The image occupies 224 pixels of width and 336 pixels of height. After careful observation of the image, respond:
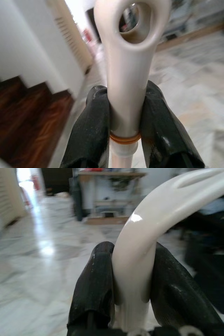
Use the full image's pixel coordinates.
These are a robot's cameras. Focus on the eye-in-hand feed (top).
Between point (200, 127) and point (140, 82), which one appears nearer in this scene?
point (140, 82)

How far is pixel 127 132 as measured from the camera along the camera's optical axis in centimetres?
8.5

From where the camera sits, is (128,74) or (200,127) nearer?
(128,74)

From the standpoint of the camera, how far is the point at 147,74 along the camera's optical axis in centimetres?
7.1

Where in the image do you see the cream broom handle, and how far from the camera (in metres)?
[129,52], 0.059 metres

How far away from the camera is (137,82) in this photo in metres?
0.07

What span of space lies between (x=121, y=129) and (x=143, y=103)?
20mm

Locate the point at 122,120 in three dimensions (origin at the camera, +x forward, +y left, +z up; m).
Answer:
(0.079, -0.006, -0.020)

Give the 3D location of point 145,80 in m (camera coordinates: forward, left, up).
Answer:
(0.072, -0.017, 0.002)

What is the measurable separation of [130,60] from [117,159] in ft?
0.28

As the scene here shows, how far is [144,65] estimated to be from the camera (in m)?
0.07

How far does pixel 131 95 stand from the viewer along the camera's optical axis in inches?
2.76

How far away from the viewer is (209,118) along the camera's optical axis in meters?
0.91

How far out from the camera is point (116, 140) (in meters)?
0.08

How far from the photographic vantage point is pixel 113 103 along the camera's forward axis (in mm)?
74

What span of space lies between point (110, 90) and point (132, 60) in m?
0.02

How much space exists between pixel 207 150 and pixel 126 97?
990 millimetres

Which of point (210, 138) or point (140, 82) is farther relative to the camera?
point (210, 138)
